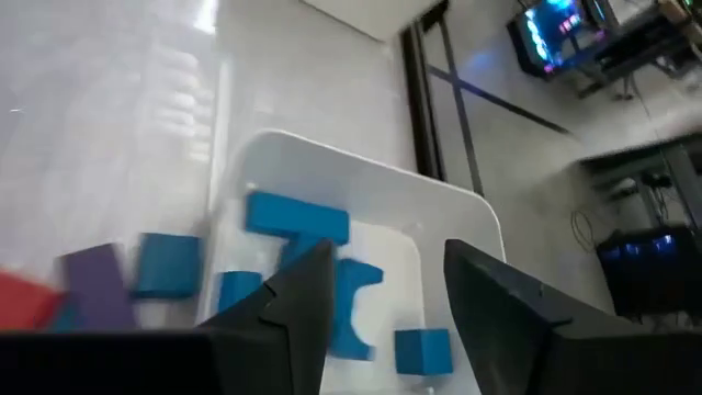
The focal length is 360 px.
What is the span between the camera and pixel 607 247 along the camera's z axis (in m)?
2.102

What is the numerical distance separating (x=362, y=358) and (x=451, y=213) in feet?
0.414

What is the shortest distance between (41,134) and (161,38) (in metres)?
0.111

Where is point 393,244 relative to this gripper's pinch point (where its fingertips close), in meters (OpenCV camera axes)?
(0.027, 0.022, 0.204)

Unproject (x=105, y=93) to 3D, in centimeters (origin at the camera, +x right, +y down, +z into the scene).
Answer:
(-16.0, -6.8, 23.2)

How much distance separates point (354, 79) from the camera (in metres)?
0.371

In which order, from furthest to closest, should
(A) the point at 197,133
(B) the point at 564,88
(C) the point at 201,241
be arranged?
1. (B) the point at 564,88
2. (A) the point at 197,133
3. (C) the point at 201,241

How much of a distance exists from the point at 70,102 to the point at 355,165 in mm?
180

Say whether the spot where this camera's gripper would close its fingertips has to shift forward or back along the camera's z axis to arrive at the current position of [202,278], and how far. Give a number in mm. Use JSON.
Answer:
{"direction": "forward", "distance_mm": 89}

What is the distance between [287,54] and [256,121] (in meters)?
0.087

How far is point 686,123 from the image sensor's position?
9.040 ft

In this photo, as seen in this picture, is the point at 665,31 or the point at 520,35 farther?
the point at 520,35

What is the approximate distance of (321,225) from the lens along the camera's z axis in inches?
10.24

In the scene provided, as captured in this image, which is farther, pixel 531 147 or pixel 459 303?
pixel 531 147

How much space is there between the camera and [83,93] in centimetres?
22.5

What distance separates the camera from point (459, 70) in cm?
210.5

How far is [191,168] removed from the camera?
0.805 feet

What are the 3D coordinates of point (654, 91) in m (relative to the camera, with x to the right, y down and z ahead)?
(2.502, -0.869, 2.908)

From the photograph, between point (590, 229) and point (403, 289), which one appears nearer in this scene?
point (403, 289)

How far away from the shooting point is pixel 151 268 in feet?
0.605

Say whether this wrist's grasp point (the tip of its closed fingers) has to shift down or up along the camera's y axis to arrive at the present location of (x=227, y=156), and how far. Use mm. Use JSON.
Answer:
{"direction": "up", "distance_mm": 49}

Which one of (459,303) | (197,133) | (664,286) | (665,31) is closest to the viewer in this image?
(459,303)

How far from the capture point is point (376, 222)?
29.9 cm

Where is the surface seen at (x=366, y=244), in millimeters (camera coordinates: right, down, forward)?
(14, 39, 298)

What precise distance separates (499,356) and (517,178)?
2140mm

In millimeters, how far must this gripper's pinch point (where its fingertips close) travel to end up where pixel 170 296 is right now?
137

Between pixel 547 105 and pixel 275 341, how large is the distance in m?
2.970
